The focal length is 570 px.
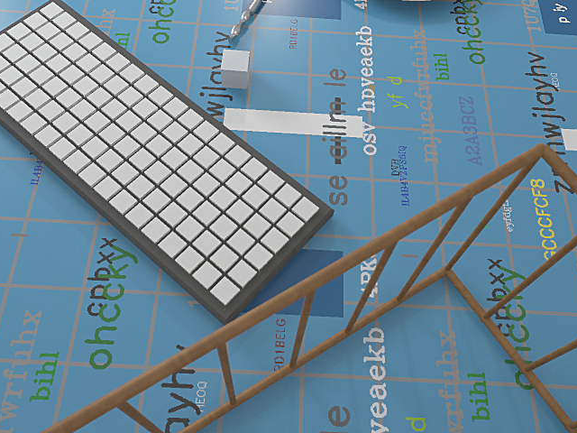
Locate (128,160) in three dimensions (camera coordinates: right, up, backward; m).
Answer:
(-0.136, 0.048, -0.485)

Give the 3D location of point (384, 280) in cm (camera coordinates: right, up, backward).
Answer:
(7.8, -5.2, -46.1)

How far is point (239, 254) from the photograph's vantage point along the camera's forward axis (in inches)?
17.73

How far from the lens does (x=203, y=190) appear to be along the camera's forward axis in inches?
18.56

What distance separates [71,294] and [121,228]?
63mm

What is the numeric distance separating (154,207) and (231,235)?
6.7 cm

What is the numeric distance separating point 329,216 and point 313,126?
0.324 feet

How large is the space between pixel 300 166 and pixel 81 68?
8.73 inches

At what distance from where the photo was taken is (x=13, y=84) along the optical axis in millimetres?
514

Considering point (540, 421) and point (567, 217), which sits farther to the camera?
point (567, 217)

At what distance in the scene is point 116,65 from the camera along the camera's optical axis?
1.730 ft

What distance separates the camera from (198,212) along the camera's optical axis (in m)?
0.462

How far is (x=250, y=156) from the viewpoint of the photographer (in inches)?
19.29

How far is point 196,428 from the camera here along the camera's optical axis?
0.396m

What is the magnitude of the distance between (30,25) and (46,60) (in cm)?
4.7

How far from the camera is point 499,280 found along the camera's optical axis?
0.466 m

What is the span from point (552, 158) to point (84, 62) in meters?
0.413

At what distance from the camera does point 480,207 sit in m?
0.497

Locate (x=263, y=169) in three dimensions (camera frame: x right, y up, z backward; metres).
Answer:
(-0.021, 0.040, -0.484)

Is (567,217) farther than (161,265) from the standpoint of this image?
Yes
